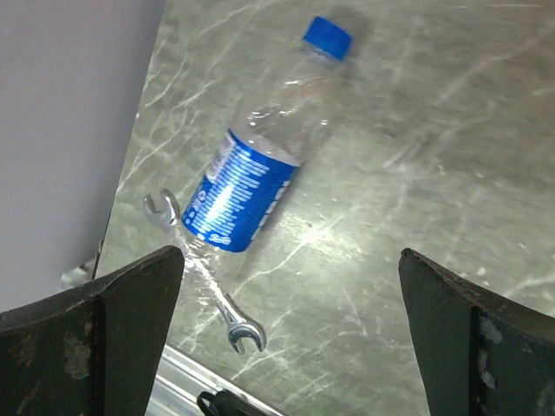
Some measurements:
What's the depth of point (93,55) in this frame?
About 291 millimetres.
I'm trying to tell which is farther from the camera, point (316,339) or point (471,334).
I'd go with point (316,339).
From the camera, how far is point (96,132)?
It's 330 millimetres away.
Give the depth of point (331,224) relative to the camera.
About 297 millimetres.
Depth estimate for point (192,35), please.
303 millimetres or so.
